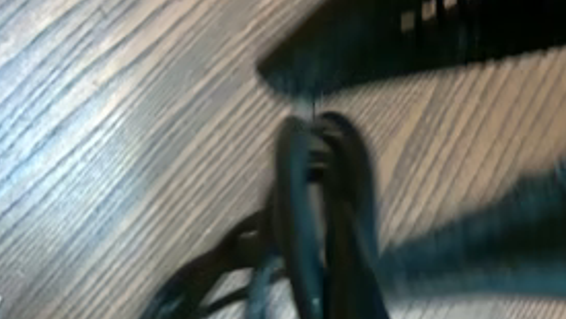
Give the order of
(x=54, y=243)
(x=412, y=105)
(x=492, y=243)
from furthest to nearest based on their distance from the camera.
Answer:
1. (x=412, y=105)
2. (x=54, y=243)
3. (x=492, y=243)

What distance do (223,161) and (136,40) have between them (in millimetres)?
65

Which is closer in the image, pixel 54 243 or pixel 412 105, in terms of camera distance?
pixel 54 243

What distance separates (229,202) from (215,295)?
44mm

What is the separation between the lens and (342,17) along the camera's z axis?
13.4cm

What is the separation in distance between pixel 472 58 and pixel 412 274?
57 millimetres

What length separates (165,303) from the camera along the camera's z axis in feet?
1.010

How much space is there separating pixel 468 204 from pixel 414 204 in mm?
33

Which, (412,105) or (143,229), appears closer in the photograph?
(143,229)

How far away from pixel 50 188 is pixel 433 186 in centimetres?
18.8

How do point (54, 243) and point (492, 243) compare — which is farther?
point (54, 243)

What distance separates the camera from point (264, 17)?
1.123 ft

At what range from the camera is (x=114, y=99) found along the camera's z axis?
0.314 m

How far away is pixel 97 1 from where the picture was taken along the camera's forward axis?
1.043 ft

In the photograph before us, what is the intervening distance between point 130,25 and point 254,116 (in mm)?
67

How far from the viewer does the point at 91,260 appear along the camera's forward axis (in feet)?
0.988

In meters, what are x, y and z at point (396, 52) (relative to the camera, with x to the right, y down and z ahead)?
(0.024, -0.022, 0.141)

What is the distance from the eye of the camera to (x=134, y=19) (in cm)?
32.2

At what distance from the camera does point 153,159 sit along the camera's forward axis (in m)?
0.316

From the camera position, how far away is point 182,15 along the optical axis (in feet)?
1.081

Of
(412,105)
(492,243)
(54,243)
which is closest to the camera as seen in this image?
(492,243)

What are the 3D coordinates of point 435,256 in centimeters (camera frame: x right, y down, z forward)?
(2.6, 1.6, 10.9)

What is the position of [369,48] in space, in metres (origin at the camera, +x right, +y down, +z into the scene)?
(0.018, -0.022, 0.140)
